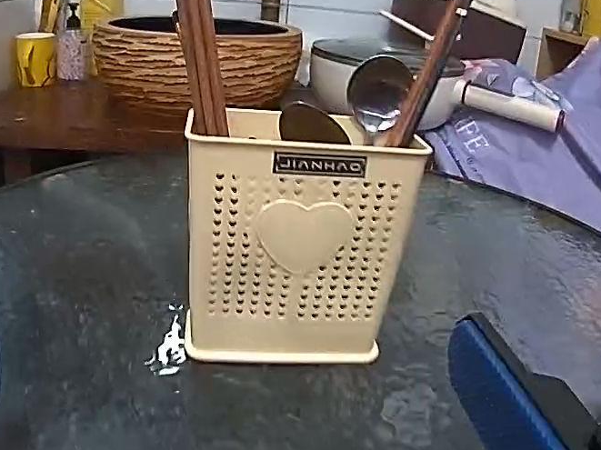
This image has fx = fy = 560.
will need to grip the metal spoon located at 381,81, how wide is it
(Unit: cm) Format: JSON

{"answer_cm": 3.8}

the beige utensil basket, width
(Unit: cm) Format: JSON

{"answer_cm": 13.1}

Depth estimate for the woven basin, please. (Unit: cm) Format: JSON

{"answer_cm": 87.0}

